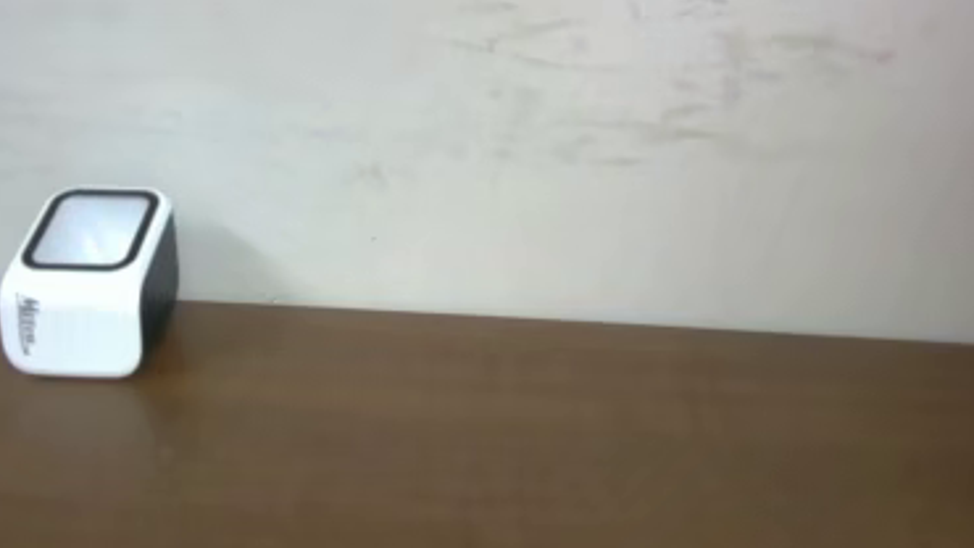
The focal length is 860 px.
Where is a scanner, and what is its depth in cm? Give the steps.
Position in the image: (90, 285)
Opposite edges: (1, 283), (177, 283)
Size in pixels = 177 − 1 = 176 px
True size ≈ 11.4 cm
Distance = focal length × true size / size in pixels = 860 × 11.4 / 176 = 55.7 cm
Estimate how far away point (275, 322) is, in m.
0.618
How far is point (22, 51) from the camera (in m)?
0.590
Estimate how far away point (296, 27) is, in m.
0.562
